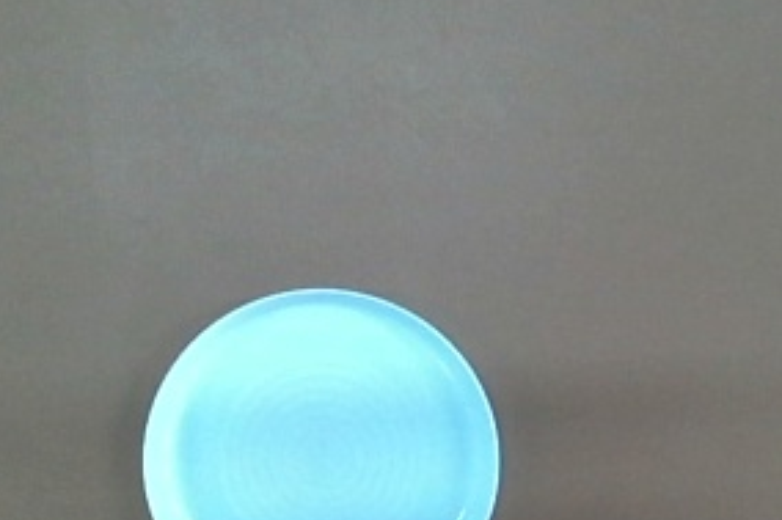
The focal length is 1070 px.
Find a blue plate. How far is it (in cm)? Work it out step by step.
Position in the image: (323, 433)
Edges: (144, 462), (497, 462)
Apparent span = 497 − 144 = 353 px
Real span ≈ 18.4 cm
Depth = focal length × real span ÷ apparent span = 1070 × 18.4 ÷ 353 = 55.8 cm
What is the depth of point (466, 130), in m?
0.55
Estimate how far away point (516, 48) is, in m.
0.55
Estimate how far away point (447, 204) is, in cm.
55.8
